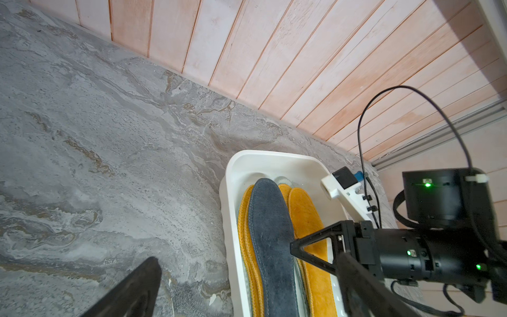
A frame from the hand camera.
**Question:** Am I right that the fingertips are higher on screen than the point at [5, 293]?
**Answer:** yes

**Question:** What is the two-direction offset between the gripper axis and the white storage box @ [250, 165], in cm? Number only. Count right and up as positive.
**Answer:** [0.3, -6.2]

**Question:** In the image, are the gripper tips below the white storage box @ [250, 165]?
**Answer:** yes

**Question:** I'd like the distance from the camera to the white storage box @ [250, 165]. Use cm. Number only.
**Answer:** 32.0

